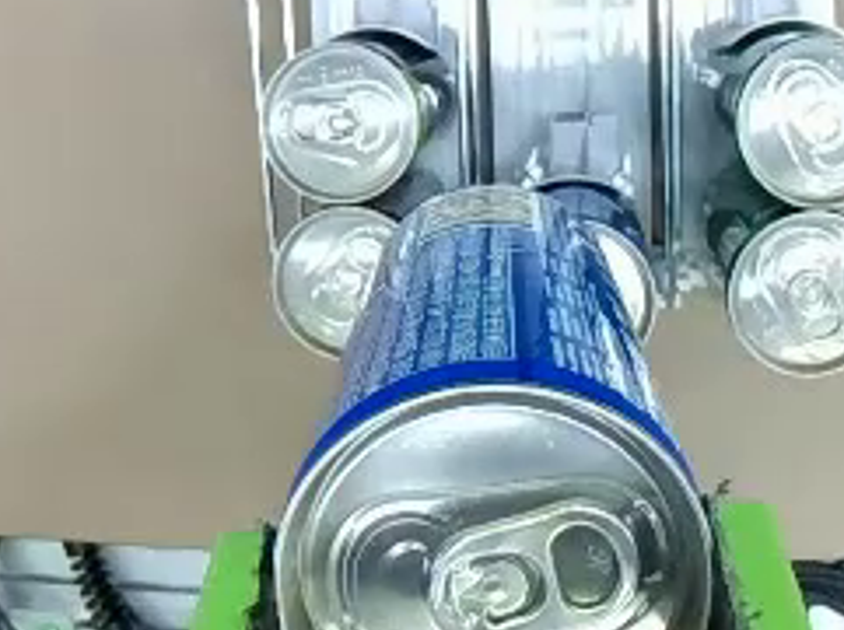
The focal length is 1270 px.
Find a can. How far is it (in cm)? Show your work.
Position in the image: (348, 110)
Endpoints: (264, 115), (439, 115)
Size in the image = 439 − 264 = 175 px
True size ≈ 5.6 cm
Distance = focal length × true size / size in the image = 1270 × 5.6 / 175 = 40.6 cm
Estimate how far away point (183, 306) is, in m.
0.553
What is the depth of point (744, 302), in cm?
37.4
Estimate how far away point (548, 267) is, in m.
0.187
